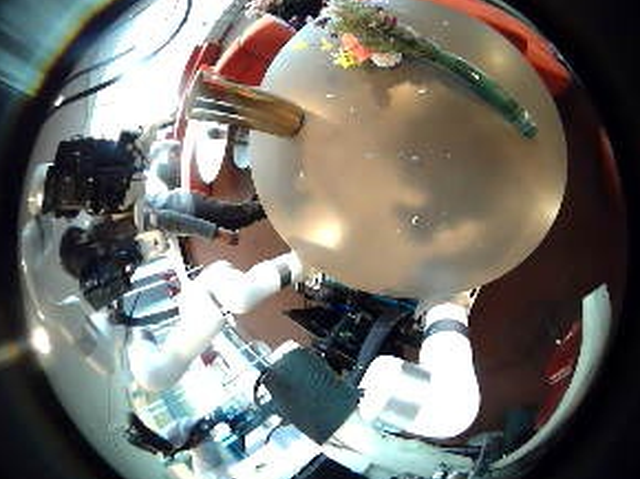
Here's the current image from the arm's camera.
I'm trying to figure out if the spot at (332, 281) or the spot at (387, 219) is closer to the camera. Which?
It's the spot at (387, 219).
What distance is the spot at (360, 182) from the camera at (cm)?
Maybe 34.1 centimetres.
Tell which is farther away: the spot at (261, 250) or the spot at (318, 204).
The spot at (261, 250) is farther.
